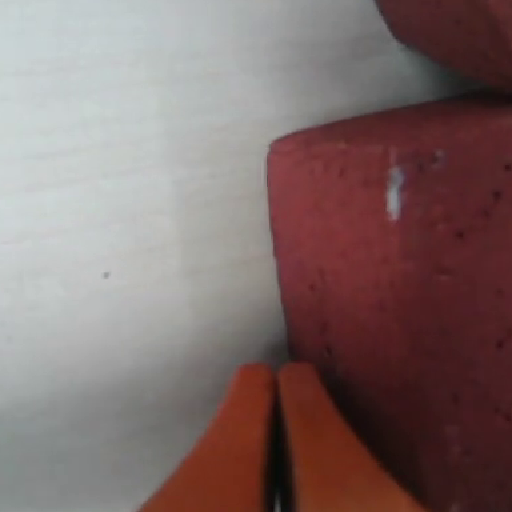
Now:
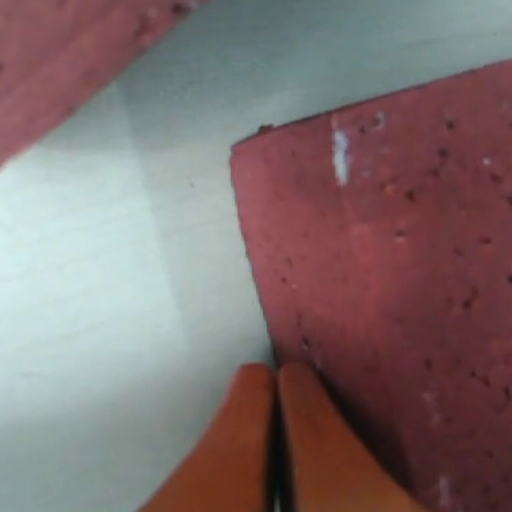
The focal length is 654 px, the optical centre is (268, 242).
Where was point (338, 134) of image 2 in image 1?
moved
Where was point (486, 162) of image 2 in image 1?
moved
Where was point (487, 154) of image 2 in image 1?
moved
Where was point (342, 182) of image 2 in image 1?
moved
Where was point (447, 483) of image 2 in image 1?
moved
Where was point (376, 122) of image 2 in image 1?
moved
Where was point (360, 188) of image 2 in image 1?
moved
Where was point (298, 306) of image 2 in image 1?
moved
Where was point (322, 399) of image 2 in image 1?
on the gripper
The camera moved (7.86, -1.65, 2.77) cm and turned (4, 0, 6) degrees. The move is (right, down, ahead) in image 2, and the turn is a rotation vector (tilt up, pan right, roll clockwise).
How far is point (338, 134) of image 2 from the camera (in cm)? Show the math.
In image 1: it moved, so can't triangulate
Depth ≈ 8.6 cm
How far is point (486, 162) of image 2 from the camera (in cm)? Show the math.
In image 1: it moved, so can't triangulate
Depth ≈ 9.2 cm
